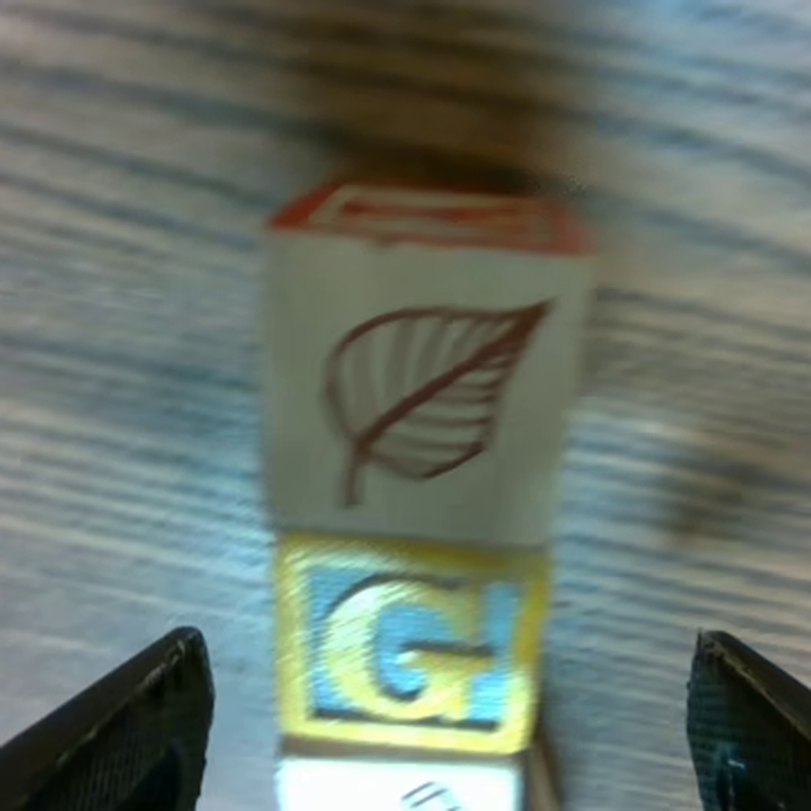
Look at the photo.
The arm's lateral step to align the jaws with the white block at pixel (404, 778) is 5 mm to the left.
